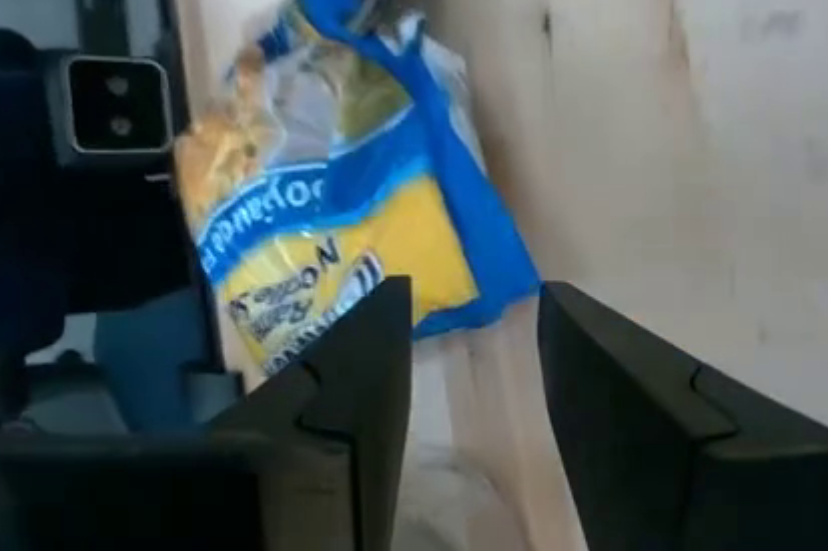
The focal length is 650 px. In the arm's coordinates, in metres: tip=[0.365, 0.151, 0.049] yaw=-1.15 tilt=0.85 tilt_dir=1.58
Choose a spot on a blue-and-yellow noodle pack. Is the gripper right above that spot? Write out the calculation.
Blue-and-yellow noodle pack: pixel (339, 195)
Where the gripper would land: (646, 267)
Offset right in the image: about -0.054 m
Offset up in the image: about 0.016 m
Image right, in the arm's axes = (cos(yaw), sin(yaw)) = (cos(-1.15), sin(-1.15)) = (0.408, -0.913)
Image up, in the arm's axes = (-sin(yaw), cos(yaw)) = (0.913, 0.408)
Move = offset right * image right + offset up * image up = -0.054 * (0.408, -0.913) + 0.016 * (0.913, 0.408) = (-0.007, 0.056) m
Goal = tip + move = (0.365, 0.151) + (-0.007, 0.056) = (0.358, 0.207) m
Length of the move = sqrt((-0.007)^2 + 0.056^2) = 0.056 m
Lined up (within 0.02 m)? 0.056 >= 0.02, so no
